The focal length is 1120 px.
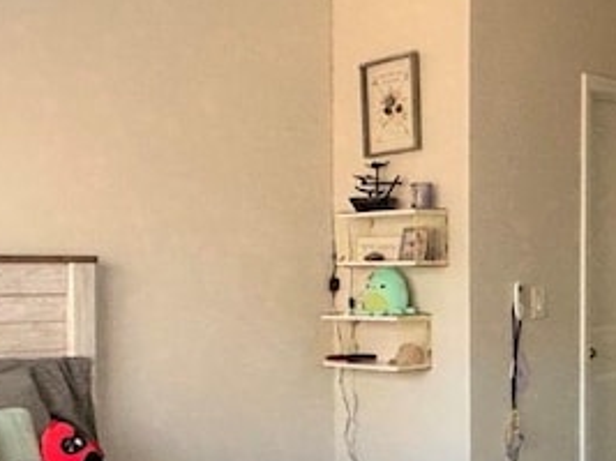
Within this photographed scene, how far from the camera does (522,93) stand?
4305mm

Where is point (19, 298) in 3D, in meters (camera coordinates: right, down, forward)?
(-0.90, 0.21, 3.42)

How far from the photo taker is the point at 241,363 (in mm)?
4127

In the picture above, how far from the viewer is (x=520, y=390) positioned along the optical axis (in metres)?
4.24

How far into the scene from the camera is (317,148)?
448 centimetres

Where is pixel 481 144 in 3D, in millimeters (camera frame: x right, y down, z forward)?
(626, -309, 4120)

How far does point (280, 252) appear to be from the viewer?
430 centimetres

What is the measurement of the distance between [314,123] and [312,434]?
1232 mm

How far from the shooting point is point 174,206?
13.0 feet

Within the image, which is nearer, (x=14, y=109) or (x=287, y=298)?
(x=14, y=109)

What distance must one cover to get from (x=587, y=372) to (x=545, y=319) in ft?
1.18

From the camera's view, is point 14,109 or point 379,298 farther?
point 379,298

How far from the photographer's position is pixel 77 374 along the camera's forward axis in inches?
134

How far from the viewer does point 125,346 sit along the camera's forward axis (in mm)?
3771

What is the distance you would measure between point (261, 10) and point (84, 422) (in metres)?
1.78

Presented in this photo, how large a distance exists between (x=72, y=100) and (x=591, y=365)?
2450 millimetres

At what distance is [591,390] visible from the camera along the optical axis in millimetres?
4738

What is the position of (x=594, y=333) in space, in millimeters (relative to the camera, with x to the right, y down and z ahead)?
(1212, 440, 4770)

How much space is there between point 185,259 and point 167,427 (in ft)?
1.98

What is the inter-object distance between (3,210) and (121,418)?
2.68ft
